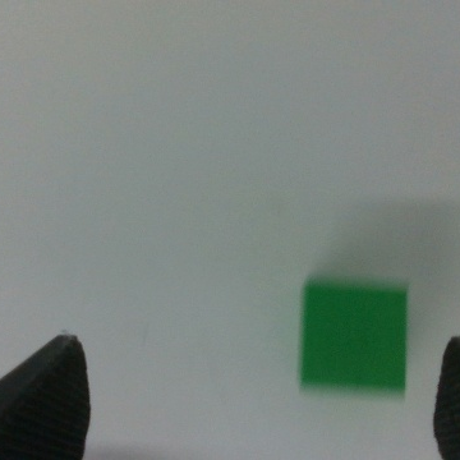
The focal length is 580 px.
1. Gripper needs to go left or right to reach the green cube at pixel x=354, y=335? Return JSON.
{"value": "right"}
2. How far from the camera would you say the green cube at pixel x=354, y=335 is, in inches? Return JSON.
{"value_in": 10.9}
